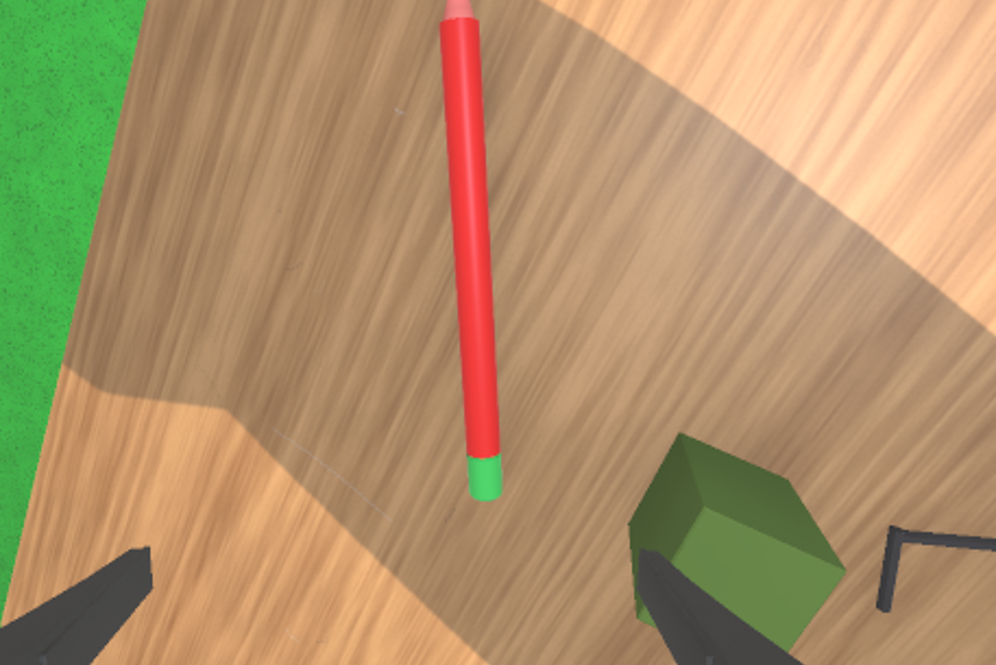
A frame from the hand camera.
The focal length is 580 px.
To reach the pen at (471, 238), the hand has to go right.
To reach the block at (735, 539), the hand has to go right.
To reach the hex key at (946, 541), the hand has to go right.
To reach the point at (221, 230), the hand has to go left.
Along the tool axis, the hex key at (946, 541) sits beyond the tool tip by 0.029 m.
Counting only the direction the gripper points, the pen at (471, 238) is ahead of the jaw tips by 0.048 m.
